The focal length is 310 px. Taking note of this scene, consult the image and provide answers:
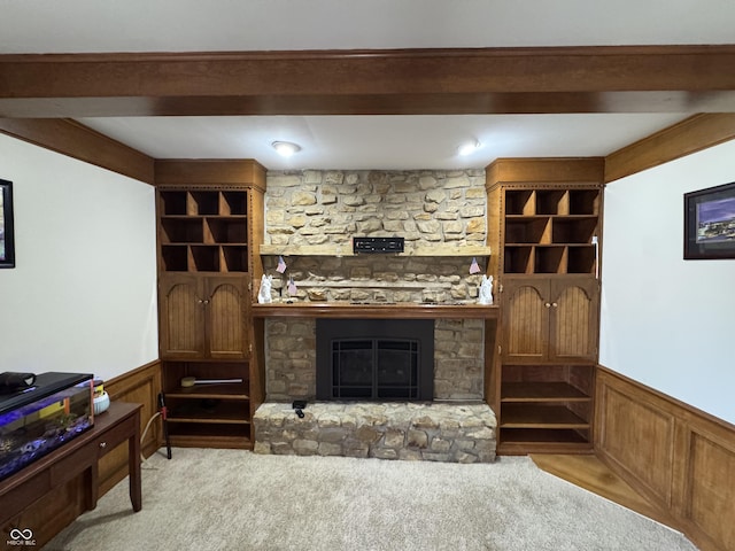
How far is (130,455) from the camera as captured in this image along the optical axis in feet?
6.95

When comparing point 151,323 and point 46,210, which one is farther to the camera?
point 151,323

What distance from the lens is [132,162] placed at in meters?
2.57

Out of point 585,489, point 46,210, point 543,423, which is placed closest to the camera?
point 46,210

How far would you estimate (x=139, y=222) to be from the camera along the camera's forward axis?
2.66 meters

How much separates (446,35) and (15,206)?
2.41 meters

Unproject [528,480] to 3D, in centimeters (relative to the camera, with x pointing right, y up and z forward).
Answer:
(128, -162, 248)

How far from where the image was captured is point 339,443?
278 cm

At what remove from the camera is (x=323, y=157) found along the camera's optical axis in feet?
9.00

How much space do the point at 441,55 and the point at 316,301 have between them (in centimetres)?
235

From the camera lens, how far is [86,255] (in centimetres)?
218

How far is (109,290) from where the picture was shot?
2.37 m

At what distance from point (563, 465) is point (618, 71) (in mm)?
2886

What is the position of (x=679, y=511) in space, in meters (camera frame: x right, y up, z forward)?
(2.01, -1.52, 2.02)

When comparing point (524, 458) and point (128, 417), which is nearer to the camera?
point (128, 417)

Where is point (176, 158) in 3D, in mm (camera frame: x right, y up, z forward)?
(-1712, 1043, 2801)

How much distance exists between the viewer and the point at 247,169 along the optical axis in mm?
2807

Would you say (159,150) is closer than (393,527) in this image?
No

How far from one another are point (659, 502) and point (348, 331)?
2.61 m

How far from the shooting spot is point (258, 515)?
83.2 inches

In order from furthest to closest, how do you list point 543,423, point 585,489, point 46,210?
point 543,423, point 585,489, point 46,210

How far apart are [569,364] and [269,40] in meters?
3.20

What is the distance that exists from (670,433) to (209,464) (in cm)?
345
